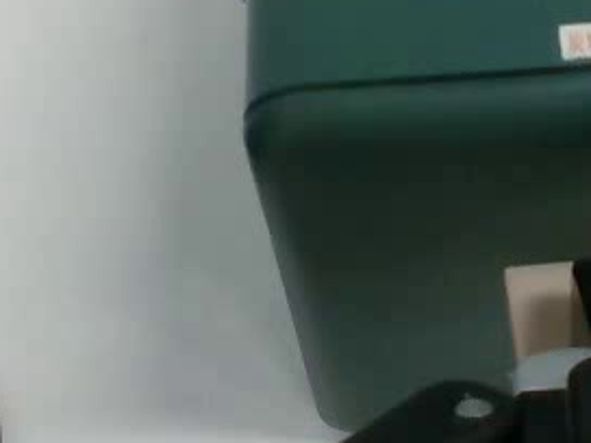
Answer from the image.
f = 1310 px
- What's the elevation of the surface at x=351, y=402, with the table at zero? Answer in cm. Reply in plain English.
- It's 3.4 cm up.
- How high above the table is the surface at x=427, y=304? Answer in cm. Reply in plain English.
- It's 9.1 cm up.
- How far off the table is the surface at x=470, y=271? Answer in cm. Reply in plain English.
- Its height is 10.5 cm.
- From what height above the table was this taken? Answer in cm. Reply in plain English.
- It's 32.1 cm up.
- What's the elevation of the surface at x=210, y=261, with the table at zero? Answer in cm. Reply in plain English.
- Its height is 0.0 cm.
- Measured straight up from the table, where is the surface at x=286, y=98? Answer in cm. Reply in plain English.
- Its height is 15.6 cm.
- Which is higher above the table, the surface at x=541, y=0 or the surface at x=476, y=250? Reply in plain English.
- It's the surface at x=541, y=0.
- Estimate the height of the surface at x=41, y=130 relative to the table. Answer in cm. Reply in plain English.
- It's 0.0 cm up.
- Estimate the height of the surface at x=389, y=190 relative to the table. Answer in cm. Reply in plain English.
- Its height is 13.9 cm.
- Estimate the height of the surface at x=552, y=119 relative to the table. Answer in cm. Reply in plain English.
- Its height is 15.4 cm.
